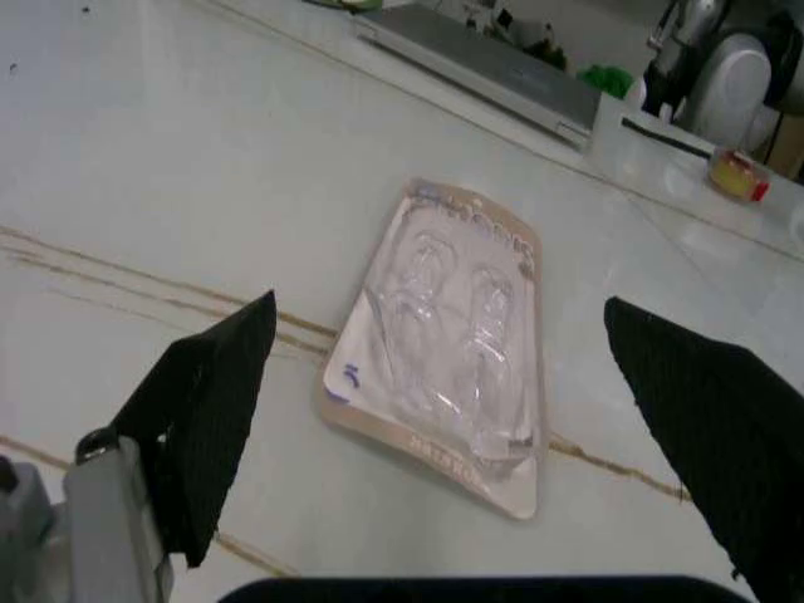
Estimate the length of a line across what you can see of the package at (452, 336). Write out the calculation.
Physical size ≈ 10.7 cm
Opposite edges: (356, 295), (543, 376)
Apparent size = √((543 - 356)² + (376 - 295)²) = 204 px
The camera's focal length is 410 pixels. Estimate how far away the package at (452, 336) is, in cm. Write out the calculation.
Depth = focal length × physical size / apparent size = 410 × 10.7 / 204 = 21.5 cm
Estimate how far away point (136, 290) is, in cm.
19.7
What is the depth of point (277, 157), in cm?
29.7
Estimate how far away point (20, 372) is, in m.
0.161
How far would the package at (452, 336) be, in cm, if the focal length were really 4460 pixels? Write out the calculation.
Depth = focal length × physical size / apparent size = 4460 × 10.7 / 204 = 233.9 cm
